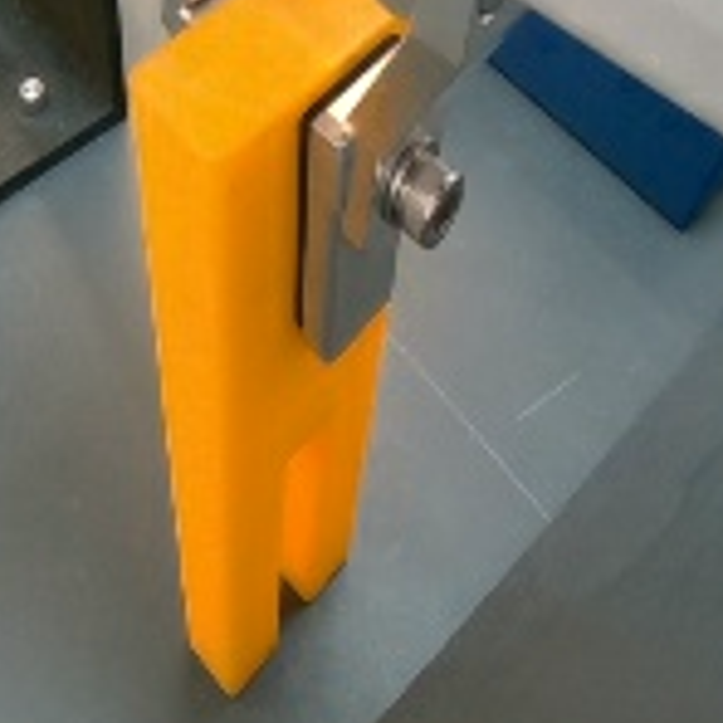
<question>The point at <564, 710> and the point at <114, 271>: how much farther off is the second one? Roughly is fine.</question>
<answer>9 cm</answer>
<question>How much farther from the camera is the point at <51, 373> than the point at <202, 593>? Roughly is fine.</question>
<answer>6 cm</answer>
<question>Looking at this photo, what's the depth of the point at <334, 622>? Roughly is fine.</question>
<answer>23 cm</answer>
<question>How much distance separates the camera from the point at <315, 578>? Roughly is fine.</question>
<answer>23 cm</answer>
<question>Camera distance of the point at <153, 564>? Roughly is fine.</question>
<answer>23 cm</answer>
